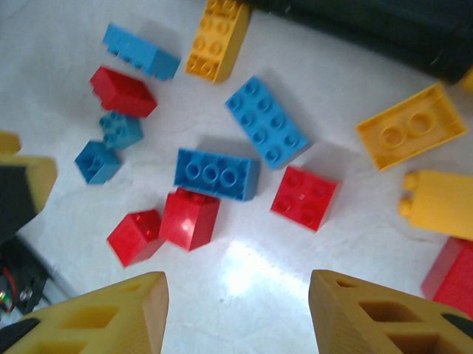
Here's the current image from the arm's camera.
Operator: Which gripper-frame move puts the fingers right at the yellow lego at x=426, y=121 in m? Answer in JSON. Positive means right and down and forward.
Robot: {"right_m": 0.11, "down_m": -0.03, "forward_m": 0.09}
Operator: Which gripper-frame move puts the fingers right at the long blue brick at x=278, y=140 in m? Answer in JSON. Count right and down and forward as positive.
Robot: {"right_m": 0.03, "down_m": -0.01, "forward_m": 0.12}
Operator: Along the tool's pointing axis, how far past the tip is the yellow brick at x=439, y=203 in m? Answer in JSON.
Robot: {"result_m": 0.06}
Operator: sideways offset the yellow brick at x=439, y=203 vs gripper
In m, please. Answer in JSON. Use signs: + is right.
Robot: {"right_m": 0.11}
